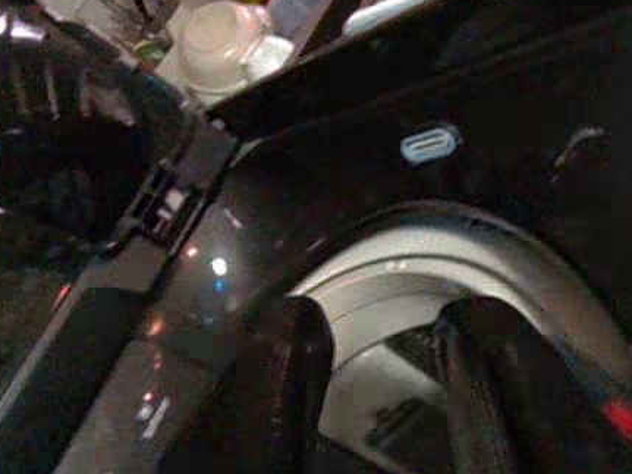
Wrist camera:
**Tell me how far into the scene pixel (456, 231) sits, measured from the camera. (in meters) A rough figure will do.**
approx. 0.36m

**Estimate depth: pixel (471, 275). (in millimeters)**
approx. 358mm

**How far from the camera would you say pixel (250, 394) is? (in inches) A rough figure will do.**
approx. 3in

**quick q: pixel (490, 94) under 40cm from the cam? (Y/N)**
Y

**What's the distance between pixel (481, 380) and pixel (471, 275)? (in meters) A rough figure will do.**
approx. 0.29m

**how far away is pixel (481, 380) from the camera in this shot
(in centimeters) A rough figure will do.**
approx. 8cm

